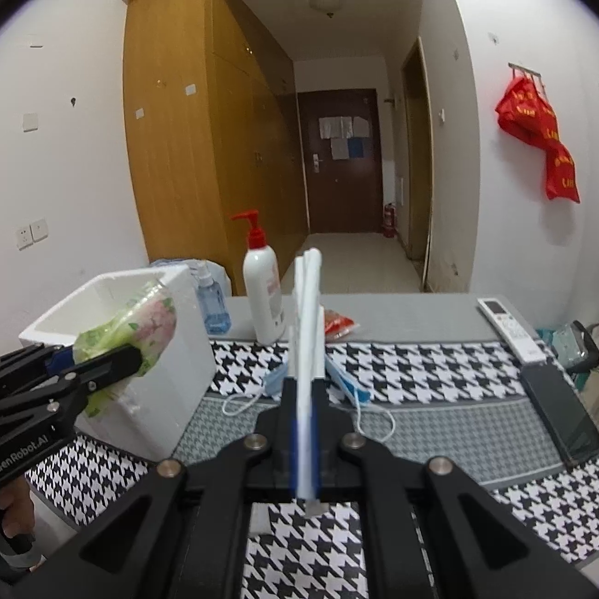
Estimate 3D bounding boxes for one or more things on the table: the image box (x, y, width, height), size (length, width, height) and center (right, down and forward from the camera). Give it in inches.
blue face mask: [325, 354, 46, 53], [2.4, 1.1, 1.5], [1.9, 3.9, 12.1] in

